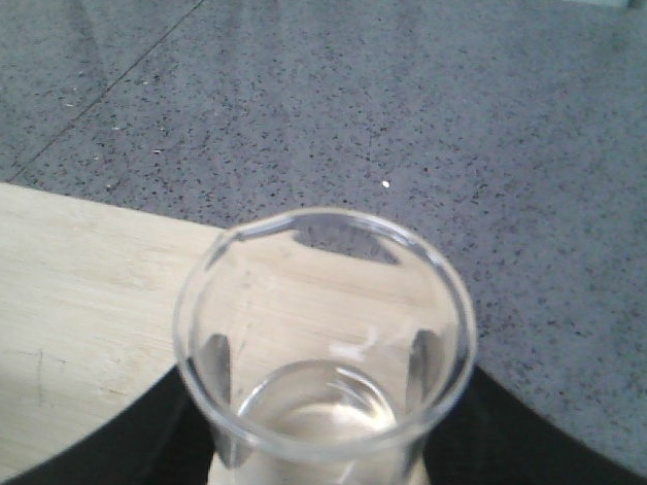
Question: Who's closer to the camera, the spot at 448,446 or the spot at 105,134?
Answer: the spot at 448,446

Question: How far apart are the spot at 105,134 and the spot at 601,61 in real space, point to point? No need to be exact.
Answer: 33 cm

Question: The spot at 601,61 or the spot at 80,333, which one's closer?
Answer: the spot at 80,333

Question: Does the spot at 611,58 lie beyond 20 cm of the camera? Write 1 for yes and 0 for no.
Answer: 1

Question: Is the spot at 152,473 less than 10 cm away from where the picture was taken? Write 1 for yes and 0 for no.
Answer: 1

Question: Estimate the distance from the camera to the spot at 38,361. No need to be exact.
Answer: 16 cm

